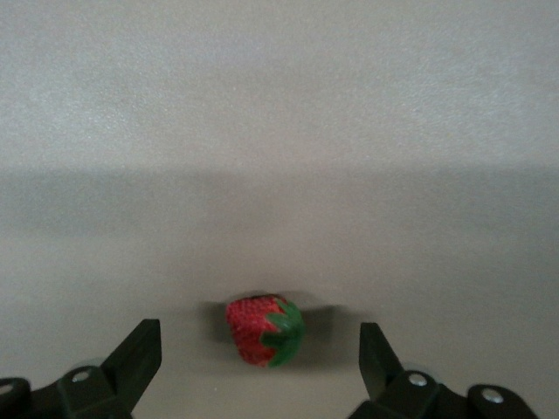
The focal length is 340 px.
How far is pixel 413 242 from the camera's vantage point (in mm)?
157

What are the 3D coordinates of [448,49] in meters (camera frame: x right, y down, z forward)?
(0.070, -0.069, 0.141)

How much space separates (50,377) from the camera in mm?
176

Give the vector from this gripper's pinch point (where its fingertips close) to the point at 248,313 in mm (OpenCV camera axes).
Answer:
(-5, -16, -9)

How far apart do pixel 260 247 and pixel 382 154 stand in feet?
0.229

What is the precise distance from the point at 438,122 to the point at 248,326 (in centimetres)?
12.4

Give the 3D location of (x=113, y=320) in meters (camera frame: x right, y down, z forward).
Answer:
(-0.085, 0.054, 0.169)

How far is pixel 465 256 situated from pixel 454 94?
73mm

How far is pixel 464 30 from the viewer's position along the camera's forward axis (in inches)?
5.47

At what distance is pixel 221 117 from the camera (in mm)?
149

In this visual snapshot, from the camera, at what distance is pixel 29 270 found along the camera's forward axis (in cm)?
16.6

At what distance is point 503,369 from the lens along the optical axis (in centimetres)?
16.7

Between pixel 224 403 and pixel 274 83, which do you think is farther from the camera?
pixel 224 403

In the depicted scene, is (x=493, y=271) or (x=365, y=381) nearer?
(x=365, y=381)

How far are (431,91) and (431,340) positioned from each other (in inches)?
4.63

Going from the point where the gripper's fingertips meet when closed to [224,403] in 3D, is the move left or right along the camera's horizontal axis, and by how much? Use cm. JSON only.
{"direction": "left", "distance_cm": 2.0}

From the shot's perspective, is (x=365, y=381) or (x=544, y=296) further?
(x=544, y=296)

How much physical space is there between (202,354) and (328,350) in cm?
6.4

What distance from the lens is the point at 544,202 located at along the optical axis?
152 mm

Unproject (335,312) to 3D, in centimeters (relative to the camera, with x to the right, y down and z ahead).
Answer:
(2.6, 4.9, 16.5)

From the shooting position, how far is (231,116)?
0.489 ft

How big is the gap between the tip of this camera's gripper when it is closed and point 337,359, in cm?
4.0

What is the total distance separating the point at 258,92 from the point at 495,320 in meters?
0.156

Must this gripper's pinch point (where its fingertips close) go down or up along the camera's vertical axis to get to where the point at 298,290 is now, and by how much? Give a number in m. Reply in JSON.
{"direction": "up", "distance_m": 0.025}

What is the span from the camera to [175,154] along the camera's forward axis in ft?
0.502
